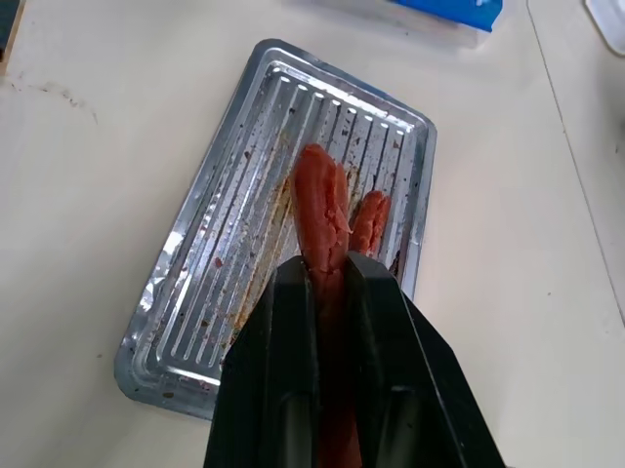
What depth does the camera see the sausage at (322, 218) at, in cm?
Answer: 9.1 centimeters
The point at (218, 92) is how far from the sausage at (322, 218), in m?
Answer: 0.185 meters
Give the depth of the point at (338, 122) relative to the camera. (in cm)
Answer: 25.8 centimeters
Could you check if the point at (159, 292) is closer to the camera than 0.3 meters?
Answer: yes
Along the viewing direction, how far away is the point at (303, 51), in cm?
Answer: 25.8 centimeters
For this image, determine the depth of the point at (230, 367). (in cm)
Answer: 6.3 centimeters
